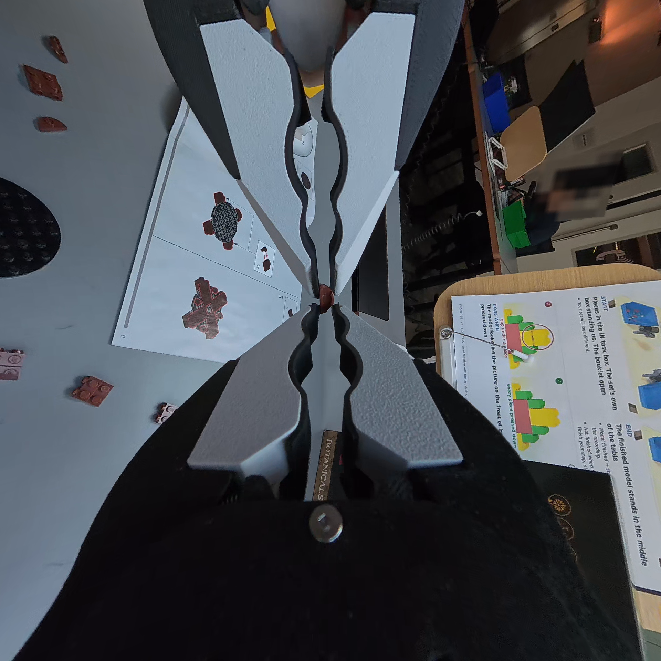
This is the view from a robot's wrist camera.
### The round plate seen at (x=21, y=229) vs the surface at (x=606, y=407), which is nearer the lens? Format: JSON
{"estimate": "round plate seen at (x=21, y=229)"}

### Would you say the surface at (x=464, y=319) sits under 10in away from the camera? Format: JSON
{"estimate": false}

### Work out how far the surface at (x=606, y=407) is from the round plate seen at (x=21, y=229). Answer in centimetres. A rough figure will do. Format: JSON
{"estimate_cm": 50}

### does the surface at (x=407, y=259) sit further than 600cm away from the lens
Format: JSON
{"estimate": false}

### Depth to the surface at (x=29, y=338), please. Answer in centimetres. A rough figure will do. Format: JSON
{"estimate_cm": 17}

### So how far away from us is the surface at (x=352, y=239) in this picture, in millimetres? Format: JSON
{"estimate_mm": 120}

